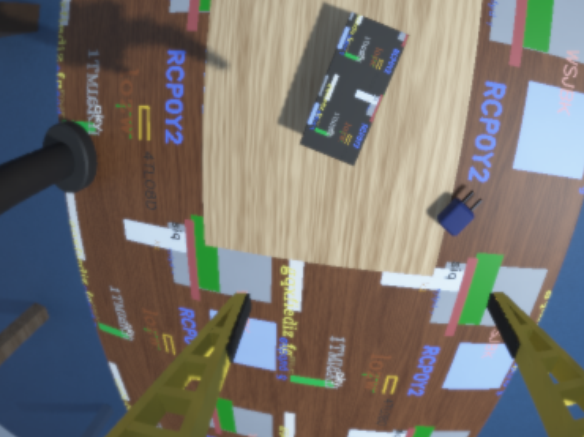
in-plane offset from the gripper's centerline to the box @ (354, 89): left 0.4 cm, up 6.1 cm
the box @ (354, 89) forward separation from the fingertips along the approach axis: 19.9 cm
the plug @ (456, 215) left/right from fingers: right 9.7 cm
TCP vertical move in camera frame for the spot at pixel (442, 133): up
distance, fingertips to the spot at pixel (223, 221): 29.4 cm
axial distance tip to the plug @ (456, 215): 20.8 cm
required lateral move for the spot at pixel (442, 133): right
